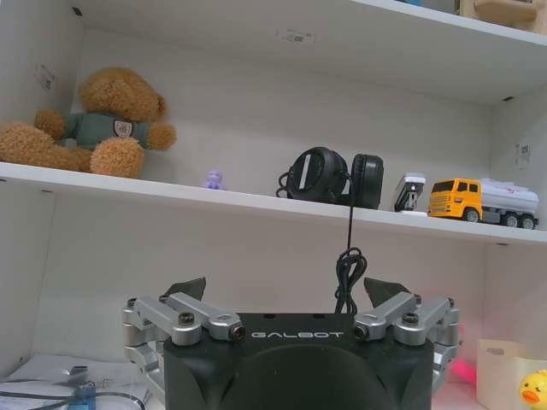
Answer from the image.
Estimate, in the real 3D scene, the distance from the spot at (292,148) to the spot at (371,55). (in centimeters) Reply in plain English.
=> From the spot at (292,148) to the spot at (371,55) it is 24.3 cm.
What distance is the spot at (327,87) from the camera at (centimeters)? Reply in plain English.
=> The spot at (327,87) has a depth from the camera of 76.1 cm.
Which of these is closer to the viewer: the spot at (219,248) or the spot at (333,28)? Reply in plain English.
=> Looking at the spot at (219,248) and the spot at (333,28), the camera sits closer to the spot at (333,28).
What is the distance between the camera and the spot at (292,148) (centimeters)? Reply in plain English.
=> The camera sees the spot at (292,148) at a depth of 73.9 cm.
